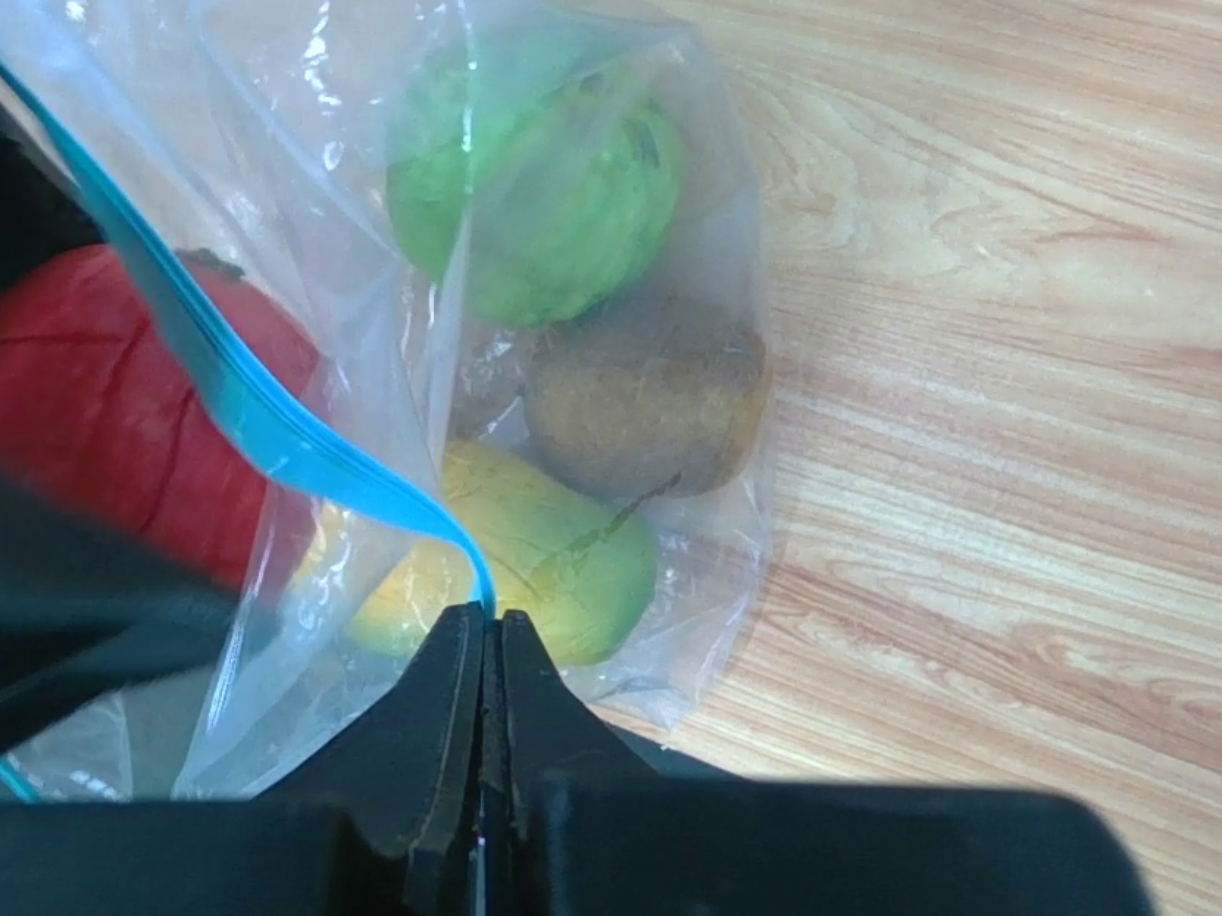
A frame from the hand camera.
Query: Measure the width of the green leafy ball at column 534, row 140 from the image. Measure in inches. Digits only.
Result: 3.3
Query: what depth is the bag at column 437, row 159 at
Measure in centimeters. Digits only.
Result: 28.2
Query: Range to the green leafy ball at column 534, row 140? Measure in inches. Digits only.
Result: 10.6
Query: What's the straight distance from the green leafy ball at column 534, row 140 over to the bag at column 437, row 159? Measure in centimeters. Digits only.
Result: 3.1
